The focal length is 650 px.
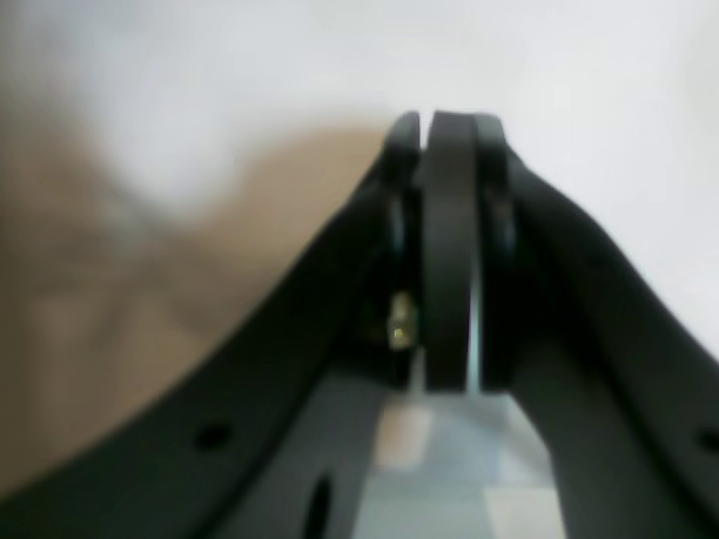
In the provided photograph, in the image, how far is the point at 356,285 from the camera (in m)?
0.080

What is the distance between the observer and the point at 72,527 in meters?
0.054

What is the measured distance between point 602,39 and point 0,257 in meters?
0.184

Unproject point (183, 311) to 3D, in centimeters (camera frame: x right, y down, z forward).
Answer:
(-4.8, 1.1, 19.2)

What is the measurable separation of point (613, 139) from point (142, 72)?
0.138 m

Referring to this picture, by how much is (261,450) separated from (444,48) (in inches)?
5.78

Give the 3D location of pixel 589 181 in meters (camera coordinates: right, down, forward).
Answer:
(0.065, -0.025, 0.173)

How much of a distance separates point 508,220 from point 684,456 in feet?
0.145

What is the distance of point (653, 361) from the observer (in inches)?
2.50

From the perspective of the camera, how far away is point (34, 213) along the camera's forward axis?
20.2 centimetres

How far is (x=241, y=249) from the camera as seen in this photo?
19.0 centimetres

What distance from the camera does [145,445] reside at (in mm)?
61

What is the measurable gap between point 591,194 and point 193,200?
0.113 meters

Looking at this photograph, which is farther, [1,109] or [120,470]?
[1,109]

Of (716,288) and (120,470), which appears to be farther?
(716,288)

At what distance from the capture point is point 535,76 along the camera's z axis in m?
0.175

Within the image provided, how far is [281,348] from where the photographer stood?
0.236 ft

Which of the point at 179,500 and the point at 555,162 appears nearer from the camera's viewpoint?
the point at 179,500

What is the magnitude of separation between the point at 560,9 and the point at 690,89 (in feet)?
0.144

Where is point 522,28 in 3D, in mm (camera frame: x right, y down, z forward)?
(47, -69, 175)

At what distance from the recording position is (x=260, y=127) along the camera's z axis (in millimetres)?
189
